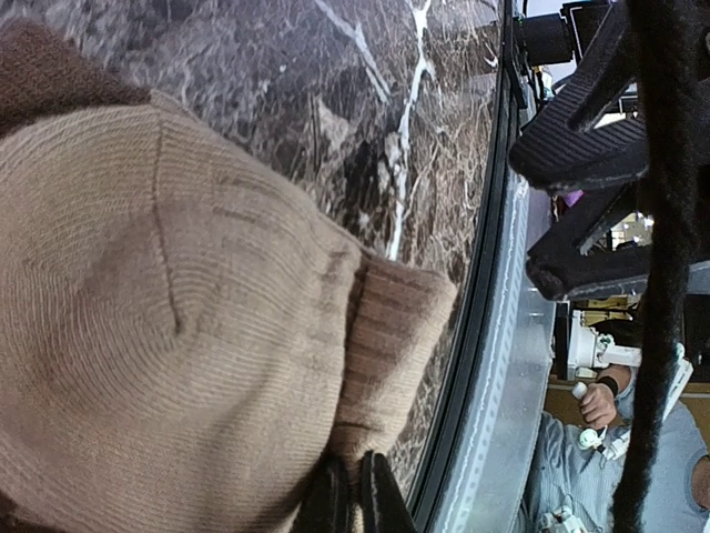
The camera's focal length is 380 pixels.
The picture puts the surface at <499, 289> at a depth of 254 millimeters.
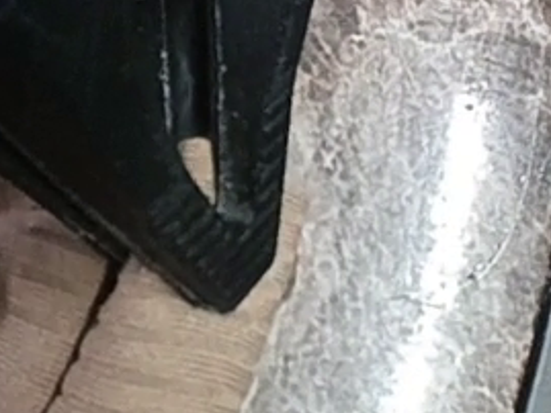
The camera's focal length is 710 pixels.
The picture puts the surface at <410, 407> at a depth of 131 millimeters.
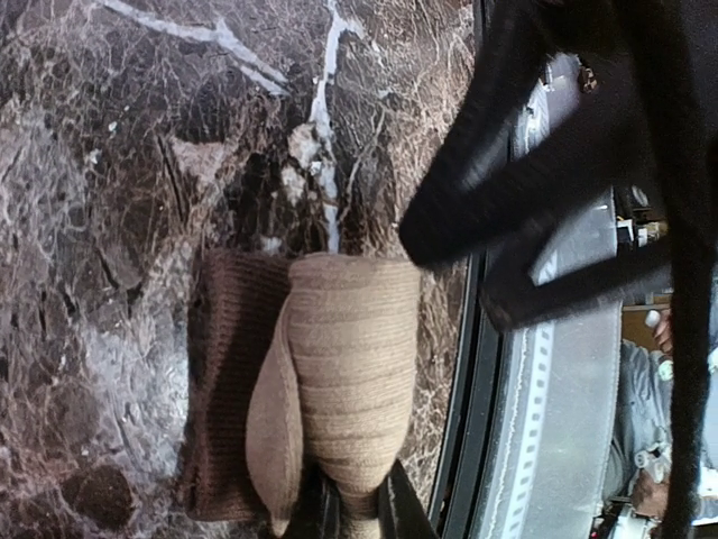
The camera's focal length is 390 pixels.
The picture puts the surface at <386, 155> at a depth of 139 millimeters.
